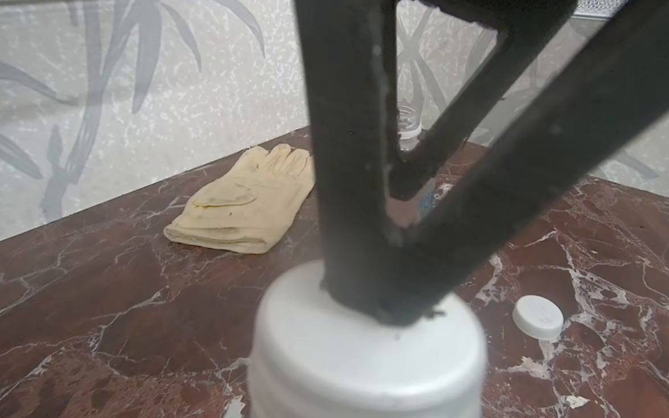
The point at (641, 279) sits 14.6 in from the camera.
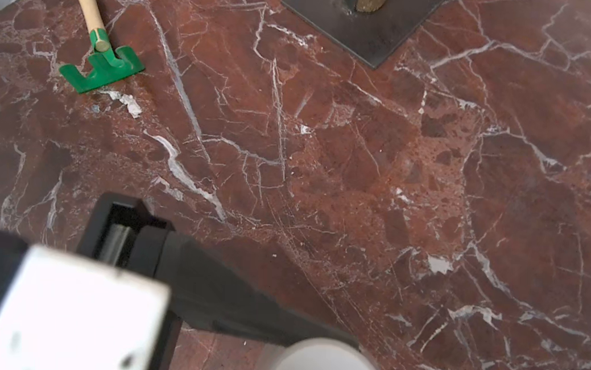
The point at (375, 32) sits 17.0 in from the camera.
